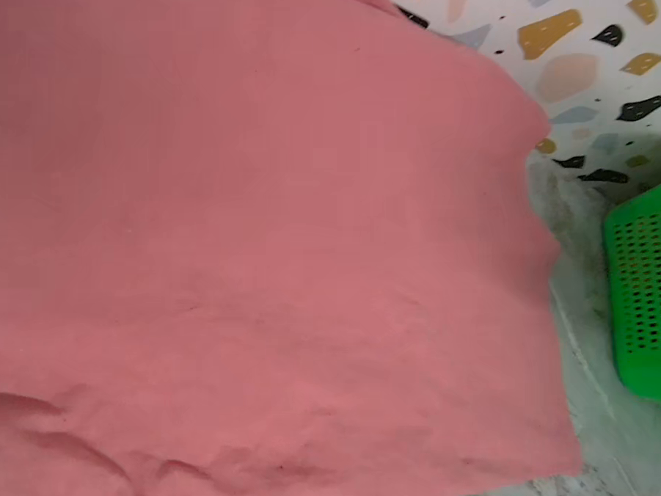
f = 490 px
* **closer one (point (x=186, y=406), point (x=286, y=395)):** point (x=186, y=406)
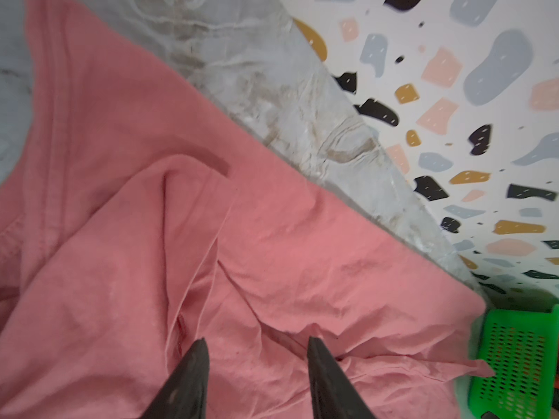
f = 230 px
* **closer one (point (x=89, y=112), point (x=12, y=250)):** point (x=12, y=250)
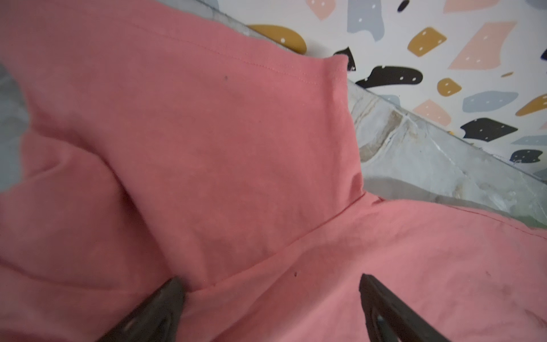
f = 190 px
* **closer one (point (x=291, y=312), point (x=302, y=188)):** point (x=291, y=312)
